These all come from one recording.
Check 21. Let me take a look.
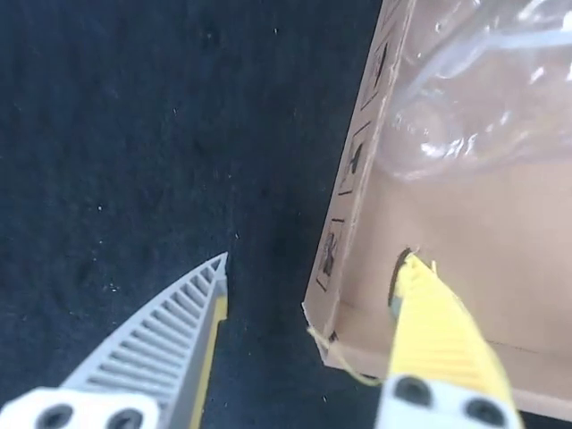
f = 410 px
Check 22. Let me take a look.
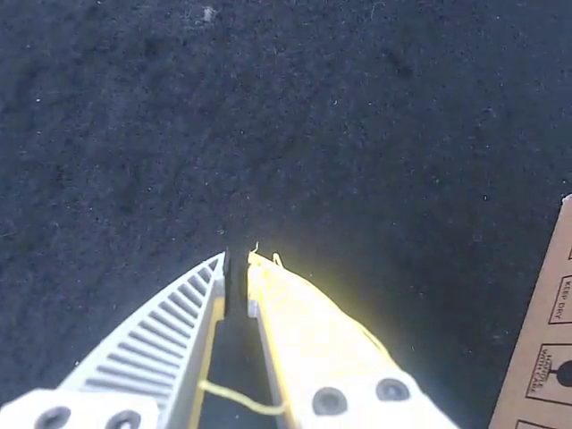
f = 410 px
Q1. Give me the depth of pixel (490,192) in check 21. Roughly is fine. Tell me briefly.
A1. 17 cm from the camera.

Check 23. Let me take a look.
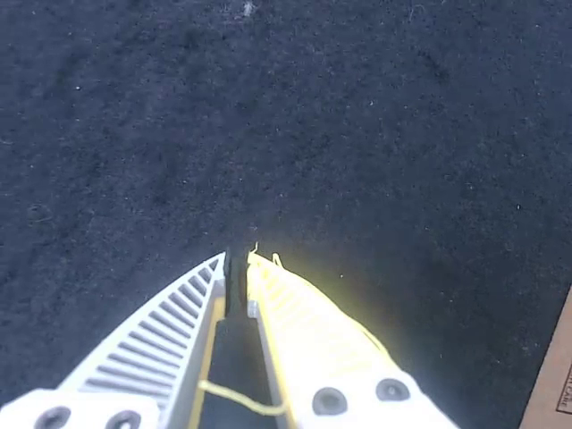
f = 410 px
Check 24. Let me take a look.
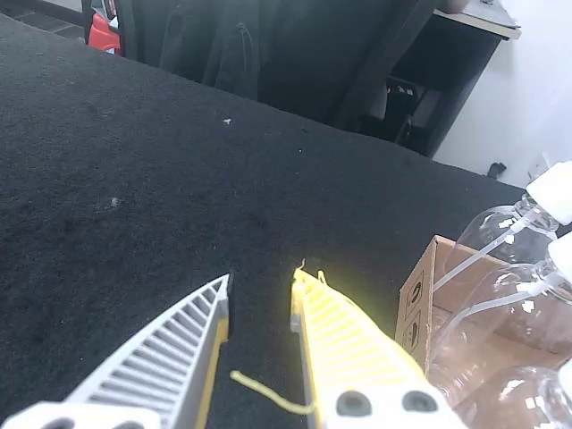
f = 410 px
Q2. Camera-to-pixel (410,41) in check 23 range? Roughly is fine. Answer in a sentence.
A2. Its depth is about 22 cm.

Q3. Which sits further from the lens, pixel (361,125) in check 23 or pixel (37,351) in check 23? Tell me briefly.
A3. Pixel (361,125) in check 23.

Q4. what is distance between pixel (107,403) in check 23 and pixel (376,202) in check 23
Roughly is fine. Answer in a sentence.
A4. I get 14 cm.

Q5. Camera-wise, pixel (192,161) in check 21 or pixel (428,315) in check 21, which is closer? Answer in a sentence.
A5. Pixel (428,315) in check 21 is closest.

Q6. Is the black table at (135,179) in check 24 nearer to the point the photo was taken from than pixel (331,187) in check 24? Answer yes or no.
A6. Yes.

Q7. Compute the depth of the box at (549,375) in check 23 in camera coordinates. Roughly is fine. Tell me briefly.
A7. Roughly 17 cm.

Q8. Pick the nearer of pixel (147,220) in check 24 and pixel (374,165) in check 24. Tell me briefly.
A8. pixel (147,220) in check 24

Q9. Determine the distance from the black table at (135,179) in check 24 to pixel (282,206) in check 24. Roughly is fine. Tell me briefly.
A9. About 11 cm, straight-line.

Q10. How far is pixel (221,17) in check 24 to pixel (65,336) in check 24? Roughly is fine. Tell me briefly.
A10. Around 44 cm.

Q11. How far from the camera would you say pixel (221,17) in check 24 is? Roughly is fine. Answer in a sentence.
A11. I'd say 52 cm.

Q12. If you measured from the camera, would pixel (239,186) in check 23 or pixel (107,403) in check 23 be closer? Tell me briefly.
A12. pixel (107,403) in check 23

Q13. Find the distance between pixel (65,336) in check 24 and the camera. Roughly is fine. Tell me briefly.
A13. 21 cm from the camera.

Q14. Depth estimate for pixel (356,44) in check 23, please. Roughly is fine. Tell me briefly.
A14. Around 21 cm.

